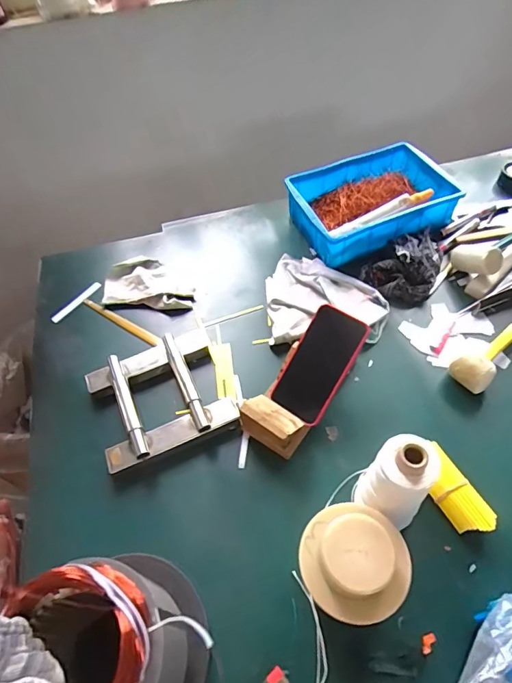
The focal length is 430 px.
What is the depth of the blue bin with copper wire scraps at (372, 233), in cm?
85.4
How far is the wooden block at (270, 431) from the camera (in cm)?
60.6
